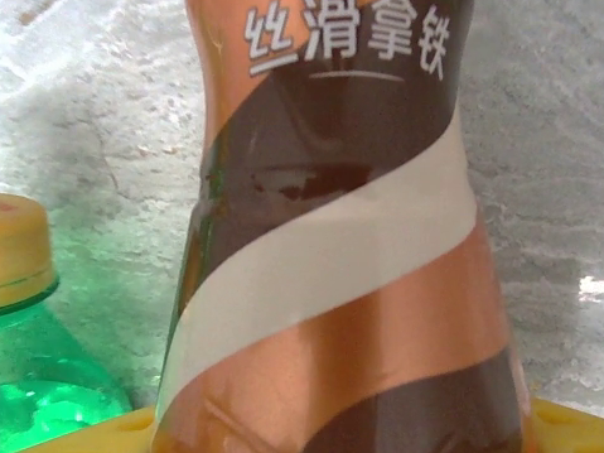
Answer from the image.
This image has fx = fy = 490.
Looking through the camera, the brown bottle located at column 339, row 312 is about 5.7cm away.
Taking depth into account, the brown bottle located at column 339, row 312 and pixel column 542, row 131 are 6.5cm apart.
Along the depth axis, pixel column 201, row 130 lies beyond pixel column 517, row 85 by 2.3cm.
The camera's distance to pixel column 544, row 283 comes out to 10.2cm.
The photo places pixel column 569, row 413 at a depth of 7.7cm.
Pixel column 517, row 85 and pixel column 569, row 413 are 6.1cm apart.
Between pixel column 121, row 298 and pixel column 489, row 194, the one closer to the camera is pixel column 489, row 194.
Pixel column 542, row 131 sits 9.5cm from the camera.
